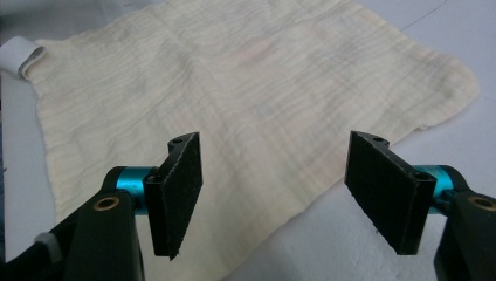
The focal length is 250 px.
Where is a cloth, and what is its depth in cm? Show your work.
Position in the image: (246, 98)
Endpoints: (51, 183), (455, 59)
Size in pixels = sqrt((455 - 51)^2 + (183 - 59)^2) = 423 px
True size: about 30.2 cm
Distance from the camera = focal length * true size / size in pixels = 250 * 30.2 / 423 = 17.8 cm
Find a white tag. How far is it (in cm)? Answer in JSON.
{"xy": [19, 55], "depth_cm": 23.2}
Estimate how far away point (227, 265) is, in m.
0.12
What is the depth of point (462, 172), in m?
0.14
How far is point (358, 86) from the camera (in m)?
0.18
